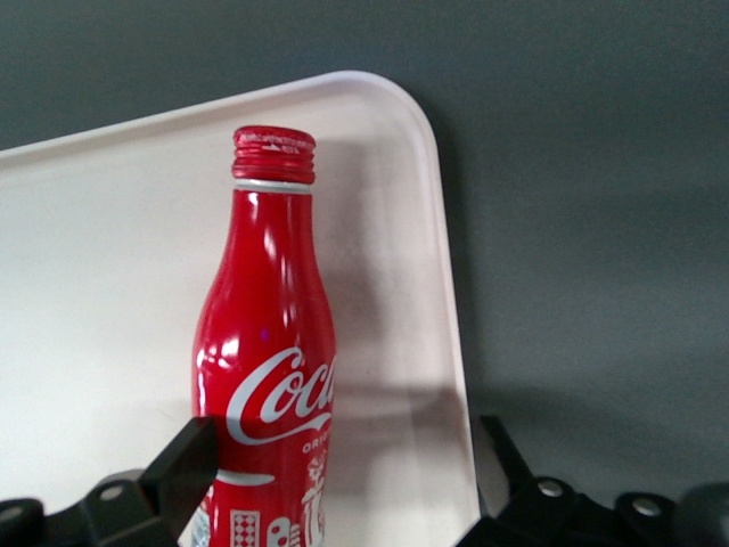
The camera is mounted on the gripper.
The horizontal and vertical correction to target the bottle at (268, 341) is 22 millimetres left and 35 millimetres up.
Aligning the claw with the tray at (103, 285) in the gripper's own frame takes 113 millimetres left and 42 millimetres up.
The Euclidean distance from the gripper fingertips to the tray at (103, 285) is 131 millimetres.
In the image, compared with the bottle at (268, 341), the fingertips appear lower.
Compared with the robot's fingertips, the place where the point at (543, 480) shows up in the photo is lower.
